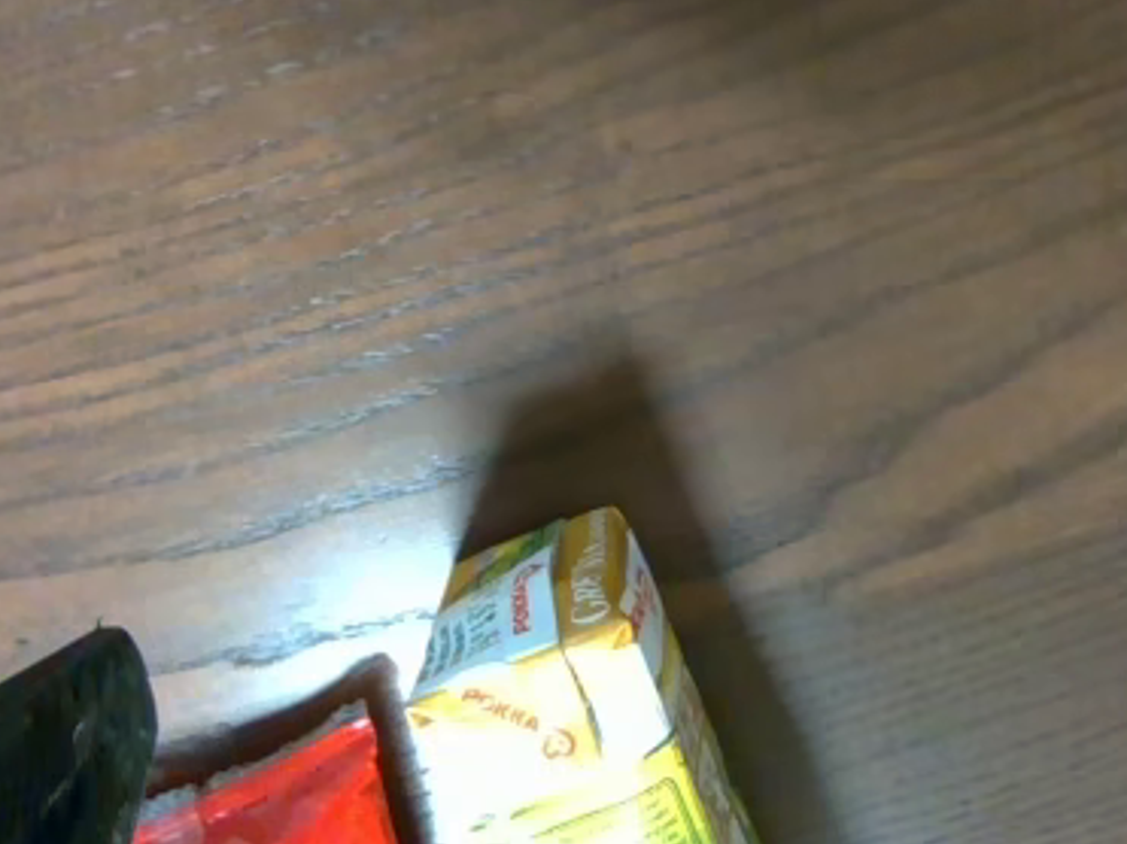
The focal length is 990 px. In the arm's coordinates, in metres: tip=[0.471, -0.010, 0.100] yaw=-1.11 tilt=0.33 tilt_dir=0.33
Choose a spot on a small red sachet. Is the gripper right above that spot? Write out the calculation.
Small red sachet: at (284, 830)
Spot straight below the gripper: (600, 462)
Error right in the picture ≈ -0.061 m
Error up in the picture ≈ -0.069 m
Picture right, in the arm's axes = (cos(yaw), sin(yaw)) = (cos(-1.11), sin(-1.11)) = (0.445, -0.896)
Picture up, in the arm's axes = (-sin(yaw), cos(yaw)) = (0.896, 0.445)
Move = error right × picture right + error up × picture up = -0.061 × (0.445, -0.896) + (-0.069) × (0.896, 0.445) = (-0.089, 0.024) m
New position = tip + move = (0.471, -0.010) + (-0.089, 0.024) = (0.382, 0.014) m
Length of the move = √((-0.089)² + 0.024²) = 0.092 m
Lined up (within 0.02 m)? 0.092 ≥ 0.02, so no
